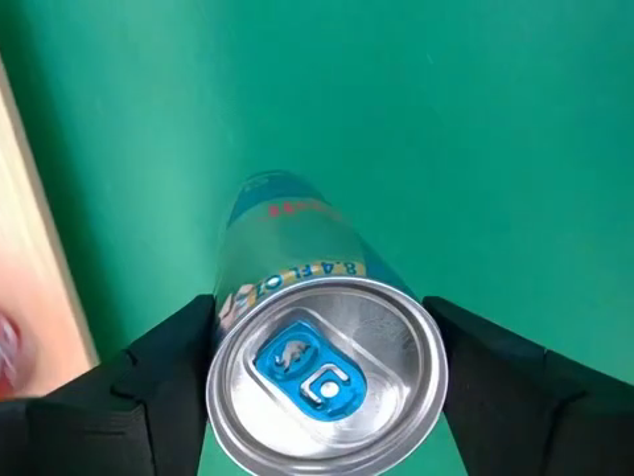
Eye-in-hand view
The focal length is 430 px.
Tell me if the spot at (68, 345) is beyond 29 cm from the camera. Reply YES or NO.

NO

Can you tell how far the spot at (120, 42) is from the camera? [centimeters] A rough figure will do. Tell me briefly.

26 cm or so.

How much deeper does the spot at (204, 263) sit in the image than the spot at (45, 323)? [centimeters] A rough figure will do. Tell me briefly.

Around 5 cm, I think.

